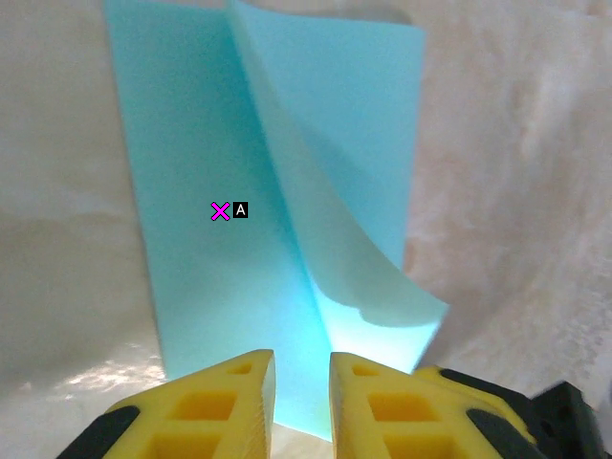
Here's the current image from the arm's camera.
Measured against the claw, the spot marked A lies left.
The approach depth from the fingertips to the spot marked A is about 26mm.
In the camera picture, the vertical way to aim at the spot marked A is up.
